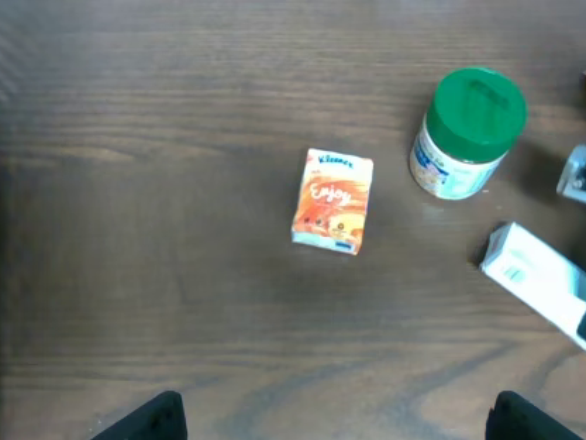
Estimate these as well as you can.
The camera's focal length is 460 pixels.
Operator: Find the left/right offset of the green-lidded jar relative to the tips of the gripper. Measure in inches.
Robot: 3.8 inches to the right
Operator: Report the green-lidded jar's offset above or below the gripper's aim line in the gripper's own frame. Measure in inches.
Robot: 0.8 inches up
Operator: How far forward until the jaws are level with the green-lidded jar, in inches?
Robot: 9.9 inches
